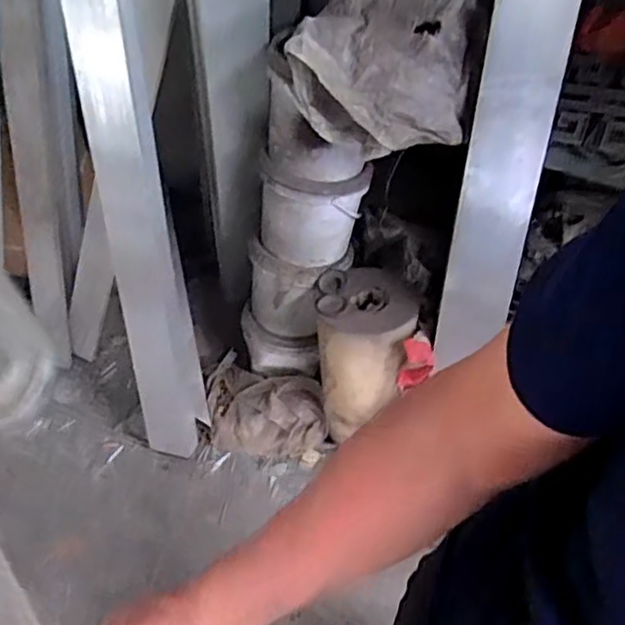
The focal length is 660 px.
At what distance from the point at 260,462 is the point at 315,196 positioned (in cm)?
62.7

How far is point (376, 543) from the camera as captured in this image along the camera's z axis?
428mm

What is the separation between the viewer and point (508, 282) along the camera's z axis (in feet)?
3.819

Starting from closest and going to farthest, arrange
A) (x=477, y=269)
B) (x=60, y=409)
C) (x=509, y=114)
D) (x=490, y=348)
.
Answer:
(x=490, y=348), (x=509, y=114), (x=477, y=269), (x=60, y=409)

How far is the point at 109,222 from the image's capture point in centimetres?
126.0

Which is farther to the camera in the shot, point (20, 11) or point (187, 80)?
point (187, 80)

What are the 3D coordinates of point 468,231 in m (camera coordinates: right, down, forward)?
(0.269, -0.138, 1.150)

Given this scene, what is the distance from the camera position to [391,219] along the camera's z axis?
159.6cm

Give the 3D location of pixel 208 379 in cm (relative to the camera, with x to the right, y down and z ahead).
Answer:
(-25.5, 16.6, 159.4)

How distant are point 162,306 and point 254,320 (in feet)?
0.687

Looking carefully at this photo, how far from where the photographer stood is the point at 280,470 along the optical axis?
1.481m

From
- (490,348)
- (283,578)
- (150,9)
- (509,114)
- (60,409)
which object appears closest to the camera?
(490,348)

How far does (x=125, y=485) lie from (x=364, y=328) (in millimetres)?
691

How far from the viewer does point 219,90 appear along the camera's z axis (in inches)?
44.82

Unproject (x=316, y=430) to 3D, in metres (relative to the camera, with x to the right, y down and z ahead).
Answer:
(0.008, 0.269, 1.463)

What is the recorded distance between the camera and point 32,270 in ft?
4.860

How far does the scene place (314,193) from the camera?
1.213 metres

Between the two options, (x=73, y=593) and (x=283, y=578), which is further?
(x=73, y=593)

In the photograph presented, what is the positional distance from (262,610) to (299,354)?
1047 mm

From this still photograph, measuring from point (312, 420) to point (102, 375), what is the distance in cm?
55.0

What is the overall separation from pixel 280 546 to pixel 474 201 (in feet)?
2.720

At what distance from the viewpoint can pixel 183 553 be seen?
4.560ft

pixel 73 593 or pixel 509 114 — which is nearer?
pixel 509 114
